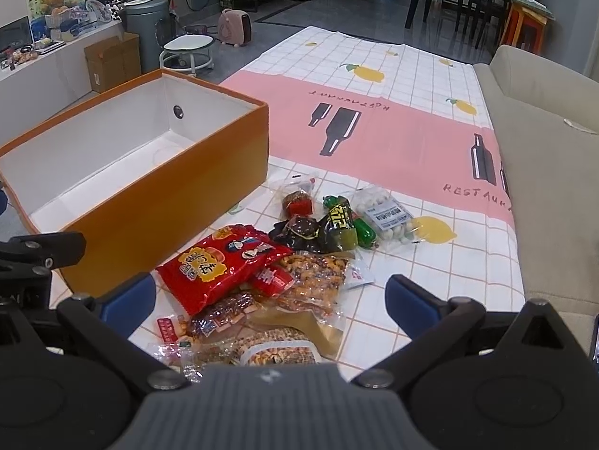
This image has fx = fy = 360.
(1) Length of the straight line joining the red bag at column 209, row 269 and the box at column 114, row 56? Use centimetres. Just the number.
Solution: 163.3
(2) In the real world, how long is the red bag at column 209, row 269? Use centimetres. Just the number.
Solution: 11.5
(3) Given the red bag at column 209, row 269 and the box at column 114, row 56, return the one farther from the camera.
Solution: box
